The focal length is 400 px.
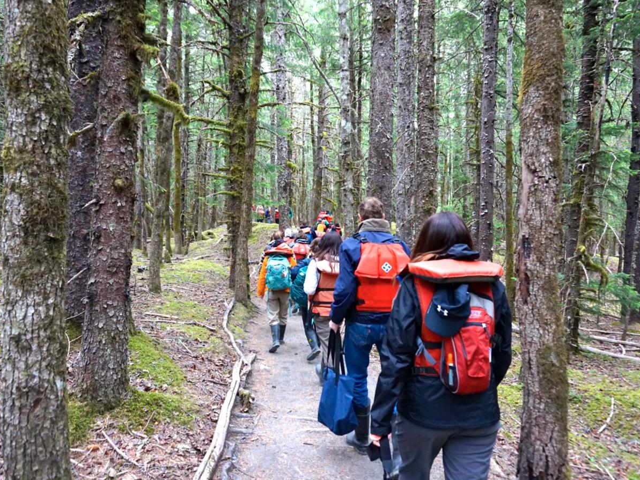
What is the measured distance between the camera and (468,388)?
2335 mm

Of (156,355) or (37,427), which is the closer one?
(37,427)

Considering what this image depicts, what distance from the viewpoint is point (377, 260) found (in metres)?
4.06

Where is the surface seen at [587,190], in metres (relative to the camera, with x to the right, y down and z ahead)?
(4.51, -0.84, 6.89)

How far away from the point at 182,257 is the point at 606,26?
1622cm

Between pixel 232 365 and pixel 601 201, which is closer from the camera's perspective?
pixel 232 365

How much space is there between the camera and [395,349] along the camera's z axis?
251cm

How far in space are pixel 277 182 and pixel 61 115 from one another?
18.5m

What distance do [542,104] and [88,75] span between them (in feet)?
14.3

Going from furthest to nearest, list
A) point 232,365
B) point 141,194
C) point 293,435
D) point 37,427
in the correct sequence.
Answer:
point 141,194, point 232,365, point 293,435, point 37,427

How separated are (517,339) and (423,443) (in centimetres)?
834

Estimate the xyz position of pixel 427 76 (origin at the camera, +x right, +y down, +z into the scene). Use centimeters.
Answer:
(216, -331, 818)

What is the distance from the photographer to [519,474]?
3.61 meters

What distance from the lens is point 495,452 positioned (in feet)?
14.7

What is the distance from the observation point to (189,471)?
3.63 m

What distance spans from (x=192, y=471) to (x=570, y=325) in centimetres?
724

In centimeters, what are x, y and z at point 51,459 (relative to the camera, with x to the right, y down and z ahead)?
(-170, 138, 251)

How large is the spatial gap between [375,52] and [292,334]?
22.2 feet

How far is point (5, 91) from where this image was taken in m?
2.29

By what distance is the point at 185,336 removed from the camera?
22.5 feet

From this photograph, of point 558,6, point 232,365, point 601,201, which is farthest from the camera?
point 601,201

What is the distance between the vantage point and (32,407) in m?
2.40

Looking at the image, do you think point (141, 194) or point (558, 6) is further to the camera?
point (141, 194)
